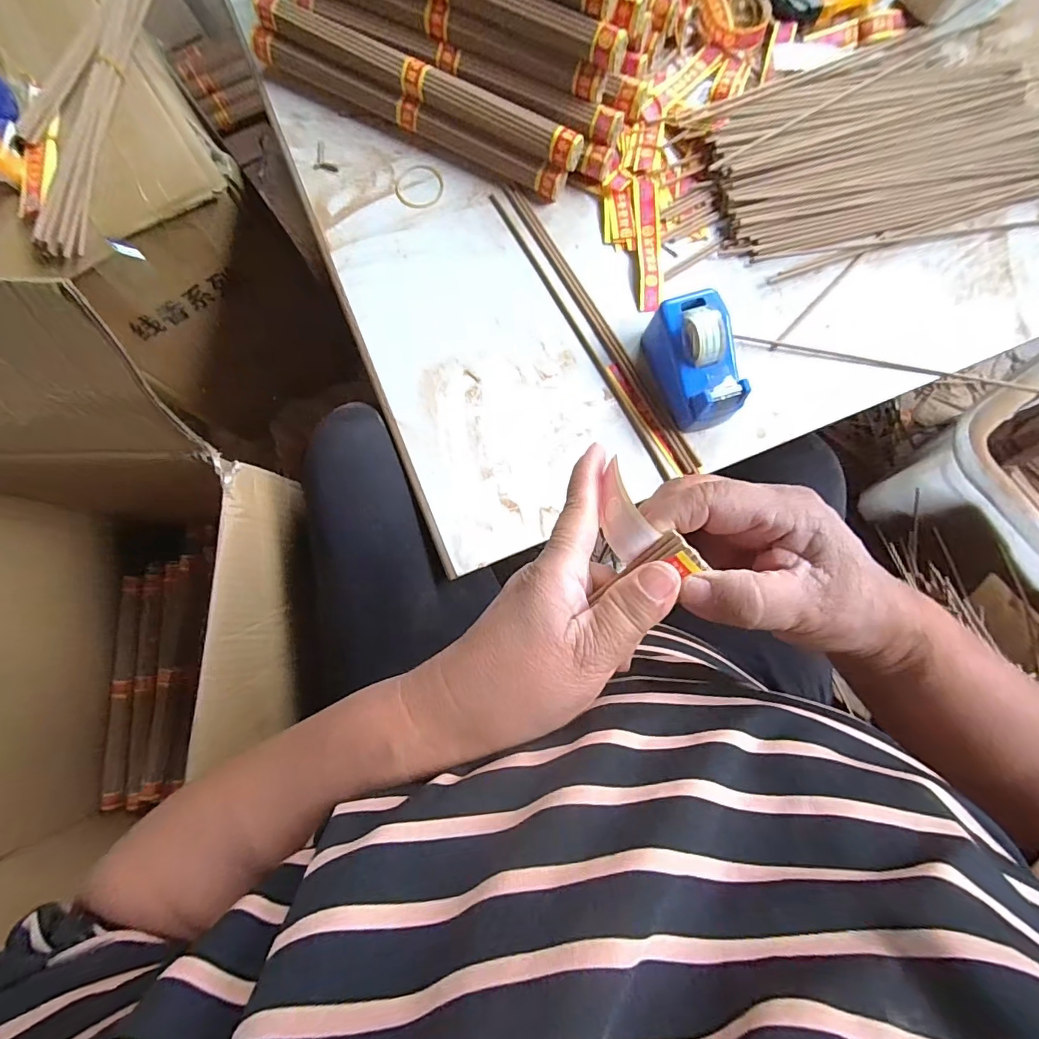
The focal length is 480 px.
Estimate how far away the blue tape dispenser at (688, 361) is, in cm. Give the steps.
Opposite edges: (673, 297), (712, 427)
Real span ≈ 11.1 cm
Span in pixels = √((712 − 673)² + (427 − 297)²) = 136 px
Depth = focal length × real span ÷ span in pixels = 480 × 11.1 ÷ 136 = 39.2 cm
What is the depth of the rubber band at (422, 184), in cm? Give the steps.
Opposite edges: (394, 186), (444, 186)
Real span ≈ 4.8 cm
Span in pixels = 444 − 394 = 50 px
Depth = focal length × real span ÷ span in pixels = 480 × 4.8 ÷ 50 = 46.1 cm
